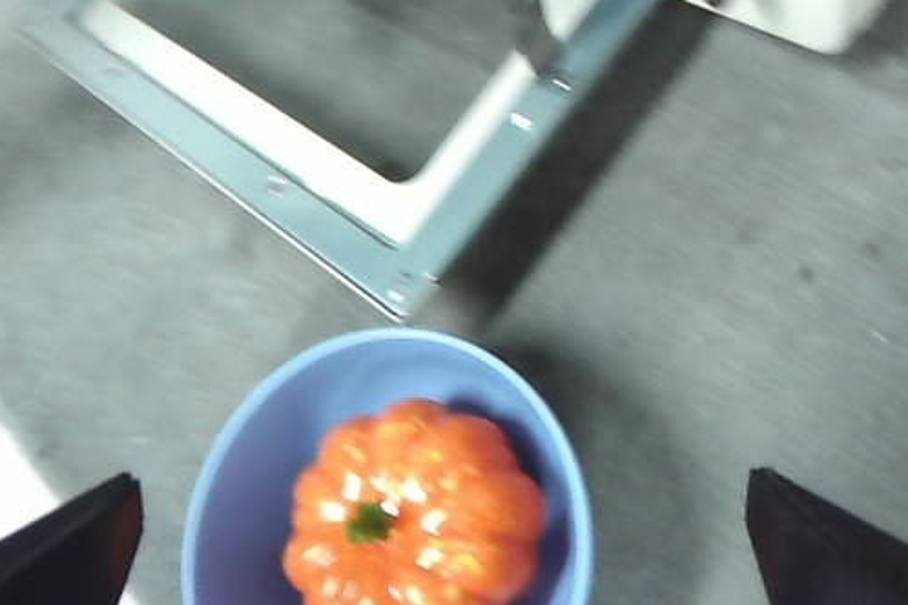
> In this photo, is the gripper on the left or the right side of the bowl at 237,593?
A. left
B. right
B.
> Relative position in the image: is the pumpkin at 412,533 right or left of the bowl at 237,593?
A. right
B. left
A.
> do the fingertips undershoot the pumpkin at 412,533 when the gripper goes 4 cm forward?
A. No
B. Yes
B.
